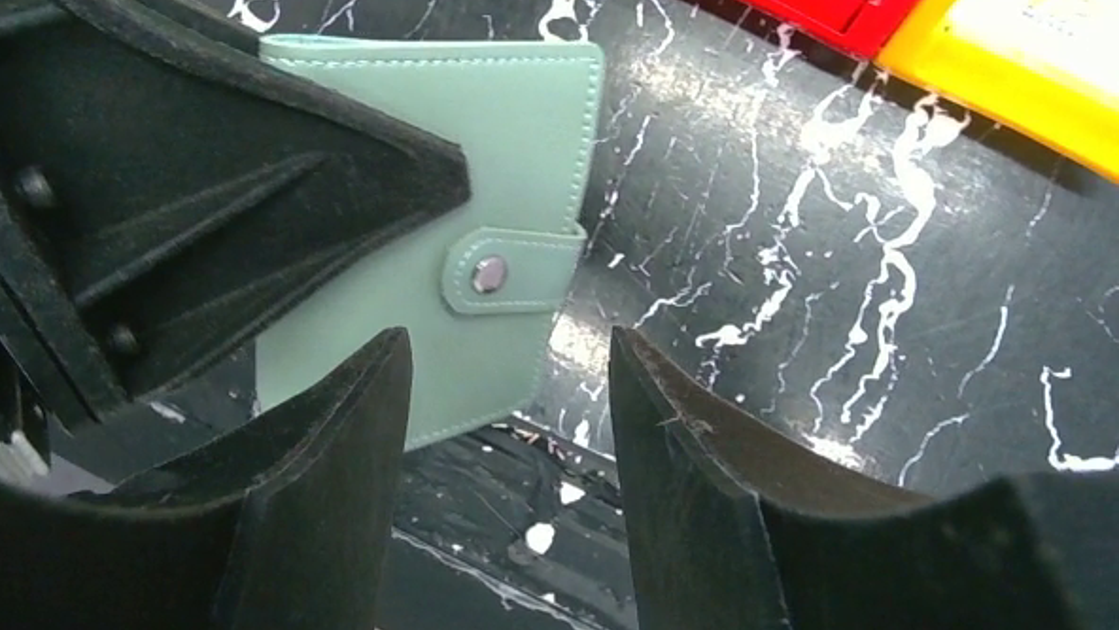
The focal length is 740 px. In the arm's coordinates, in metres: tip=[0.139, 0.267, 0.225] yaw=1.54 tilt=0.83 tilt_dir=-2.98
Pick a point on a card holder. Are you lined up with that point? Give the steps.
Card holder: pixel (477, 150)
Going straight down, the gripper lands at: (544, 318)
Offset right in the picture ≈ -0.010 m
Offset up in the picture ≈ 0.041 m
Picture right, in the arm's axes = (cos(yaw), sin(yaw)) = (cos(1.54), sin(1.54)) = (0.031, 1.000)
Picture up, in the arm's axes = (-sin(yaw), cos(yaw)) = (-1.000, 0.031)
Move = offset right · picture right + offset up · picture up = -0.010 · (0.031, 1.000) + 0.041 · (-1.000, 0.031) = (-0.041, -0.009) m
Goal = tip + move = (0.139, 0.267) + (-0.041, -0.009) = (0.098, 0.258) m
Distance to move = √((-0.041)² + (-0.009)²) = 0.042 m
Lined up (within 0.02 m)? 0.042 ≥ 0.02, so no
